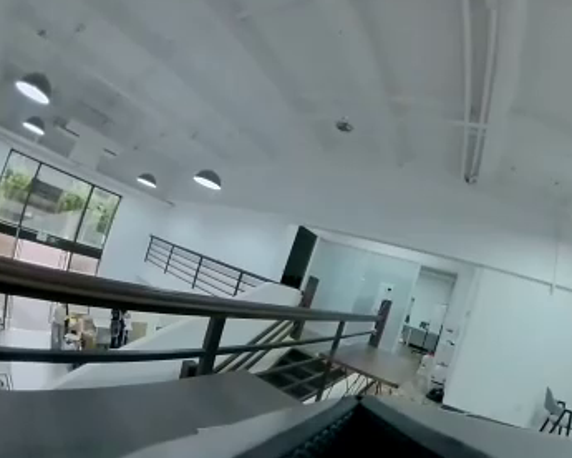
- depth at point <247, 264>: 506.2 centimeters.
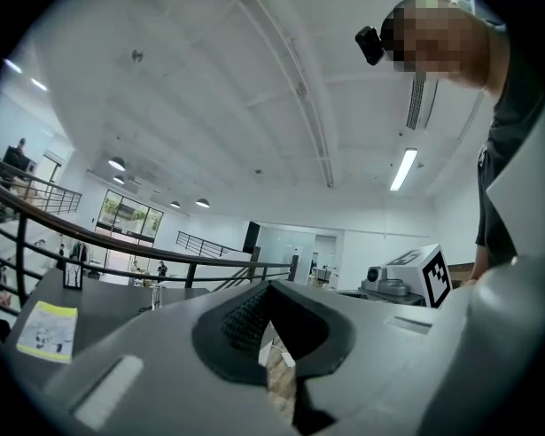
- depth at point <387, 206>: 283.4 centimeters.
